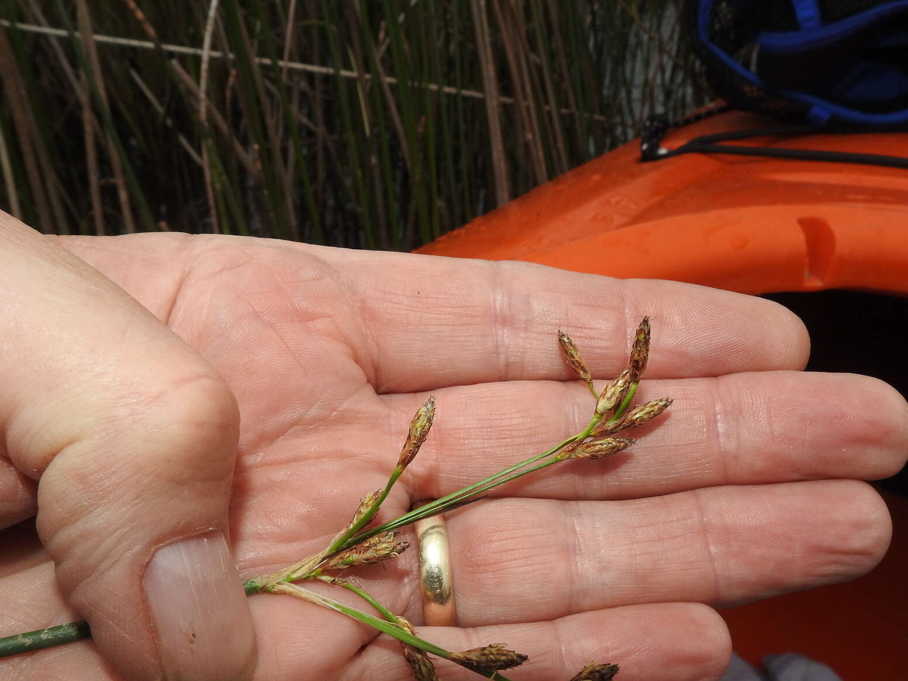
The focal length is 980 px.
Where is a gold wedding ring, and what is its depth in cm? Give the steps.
Position in the image: (435, 572)
Edge pixels: (430, 517), (440, 624)
Size in the image = √((440 − 430)² + (624 − 517)²) = 107 px
Physical size ≈ 2.0 cm
Depth = focal length × physical size ÷ size in the image = 980 × 2.0 ÷ 107 = 18.3 cm
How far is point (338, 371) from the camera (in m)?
0.195
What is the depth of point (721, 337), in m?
0.208
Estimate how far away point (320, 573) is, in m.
0.167
